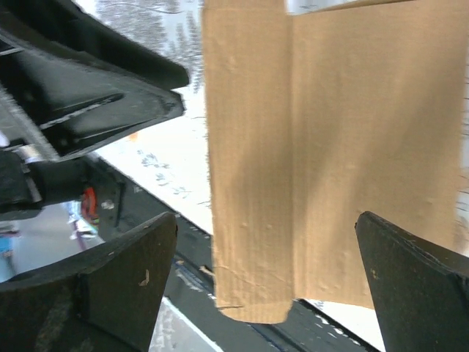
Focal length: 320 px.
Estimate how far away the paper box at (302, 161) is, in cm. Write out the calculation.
Real size ≈ 13.9 cm
Edges: (209, 161), (459, 161)
Size in pixels = 459 − 209 = 250 px
Depth = focal length × real size ÷ size in pixels = 320 × 13.9 ÷ 250 = 17.8 cm
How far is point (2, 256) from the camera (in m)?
0.724
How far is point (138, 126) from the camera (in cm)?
20.0
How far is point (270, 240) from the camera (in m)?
0.194
